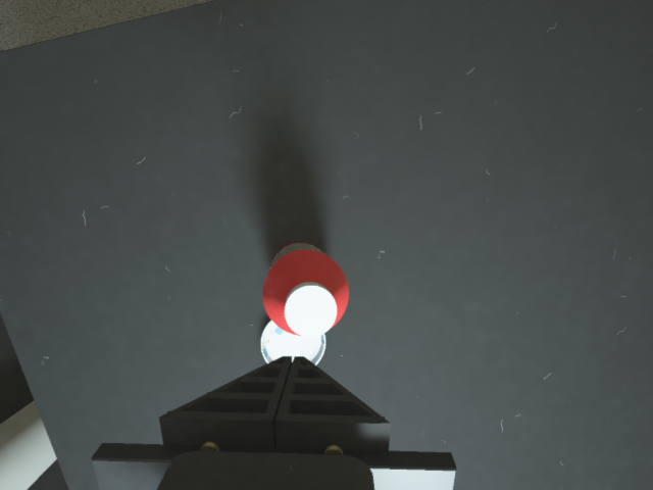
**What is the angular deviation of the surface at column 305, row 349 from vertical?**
90 degrees

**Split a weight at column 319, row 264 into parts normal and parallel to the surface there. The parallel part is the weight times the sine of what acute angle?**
62 degrees

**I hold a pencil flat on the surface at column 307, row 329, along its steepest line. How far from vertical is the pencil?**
90 degrees

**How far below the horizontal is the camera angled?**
83 degrees

